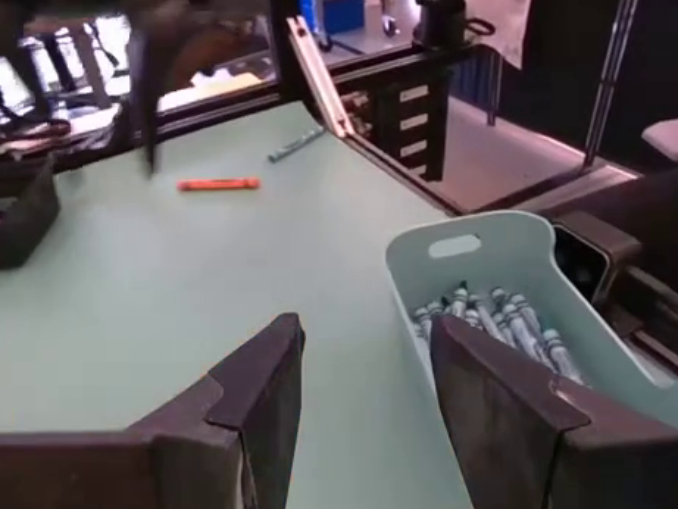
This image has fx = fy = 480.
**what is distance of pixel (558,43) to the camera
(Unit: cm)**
Around 258.4 cm.

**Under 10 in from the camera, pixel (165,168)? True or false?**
false

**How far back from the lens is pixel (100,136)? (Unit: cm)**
55.4 cm, roughly.

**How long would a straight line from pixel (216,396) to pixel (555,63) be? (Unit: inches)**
Looks like 119.4 in.

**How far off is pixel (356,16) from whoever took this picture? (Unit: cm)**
I'd say 396.9 cm.

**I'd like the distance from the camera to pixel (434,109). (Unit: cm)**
The depth is 70.4 cm.

